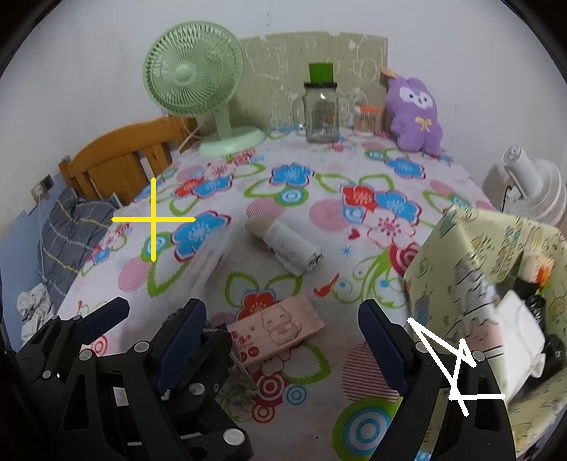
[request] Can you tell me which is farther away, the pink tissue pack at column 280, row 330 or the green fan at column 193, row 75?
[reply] green fan
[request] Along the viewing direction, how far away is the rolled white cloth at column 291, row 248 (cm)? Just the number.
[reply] 21.1
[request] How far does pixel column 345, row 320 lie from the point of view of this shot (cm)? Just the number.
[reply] 17.1
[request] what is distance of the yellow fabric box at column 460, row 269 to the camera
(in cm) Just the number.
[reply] 8.9
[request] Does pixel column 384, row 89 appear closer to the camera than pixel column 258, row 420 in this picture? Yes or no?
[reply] No
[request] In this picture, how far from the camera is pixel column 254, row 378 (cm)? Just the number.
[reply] 14.5
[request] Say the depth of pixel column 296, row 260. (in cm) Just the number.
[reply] 20.9
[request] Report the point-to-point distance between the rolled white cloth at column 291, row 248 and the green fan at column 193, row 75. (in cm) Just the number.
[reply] 35.5
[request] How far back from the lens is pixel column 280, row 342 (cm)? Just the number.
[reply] 15.6
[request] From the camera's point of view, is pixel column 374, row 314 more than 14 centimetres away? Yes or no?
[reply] No
